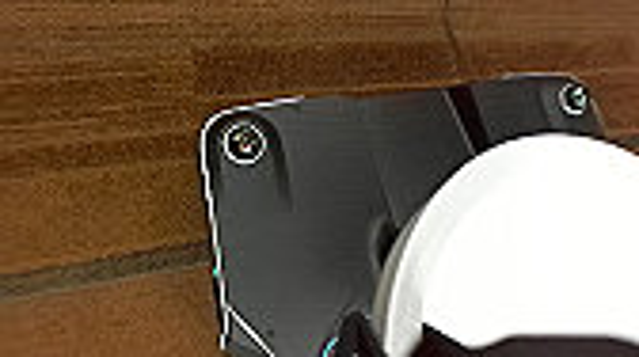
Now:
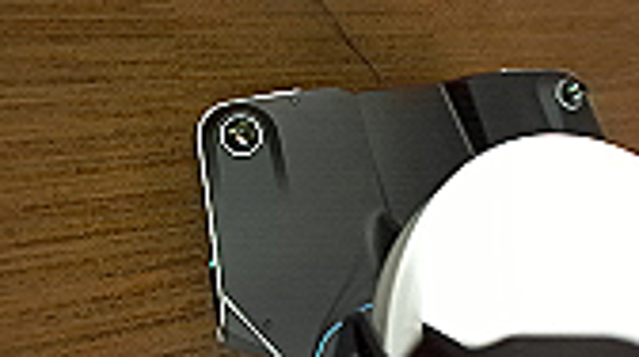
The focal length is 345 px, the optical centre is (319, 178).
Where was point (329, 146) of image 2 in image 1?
[331, 151]
